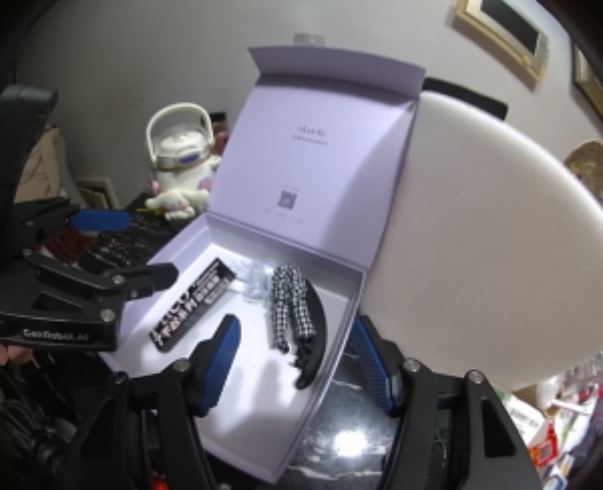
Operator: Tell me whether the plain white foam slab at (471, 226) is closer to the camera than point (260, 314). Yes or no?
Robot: yes
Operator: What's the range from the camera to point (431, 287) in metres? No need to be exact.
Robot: 0.17 metres
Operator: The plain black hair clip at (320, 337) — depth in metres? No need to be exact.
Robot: 0.22 metres
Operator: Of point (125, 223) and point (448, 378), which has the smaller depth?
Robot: point (448, 378)
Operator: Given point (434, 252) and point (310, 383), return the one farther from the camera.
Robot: point (310, 383)
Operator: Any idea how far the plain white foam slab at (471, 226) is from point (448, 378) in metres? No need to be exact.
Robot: 0.10 metres
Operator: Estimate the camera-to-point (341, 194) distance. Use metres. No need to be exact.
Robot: 0.25 metres
